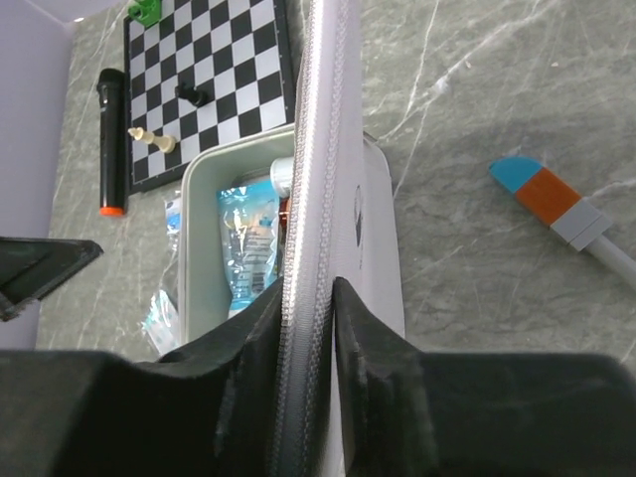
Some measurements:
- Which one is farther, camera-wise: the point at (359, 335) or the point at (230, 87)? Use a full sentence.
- Of the point at (359, 335) and the point at (230, 87), the one with the larger depth is the point at (230, 87).
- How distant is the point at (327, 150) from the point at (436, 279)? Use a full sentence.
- The vector from the point at (436, 279) to the point at (327, 150) has a length of 0.291 meters.
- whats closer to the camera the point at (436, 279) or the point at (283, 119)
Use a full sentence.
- In this photo, of the point at (436, 279) and the point at (283, 119), the one closer to the camera is the point at (436, 279).
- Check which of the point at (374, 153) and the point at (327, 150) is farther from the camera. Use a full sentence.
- Seen from the camera, of the point at (374, 153) and the point at (327, 150) the further one is the point at (374, 153).
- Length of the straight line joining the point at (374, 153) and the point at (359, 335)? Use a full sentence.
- The segment joining the point at (374, 153) and the point at (359, 335) has a length of 0.314 meters.
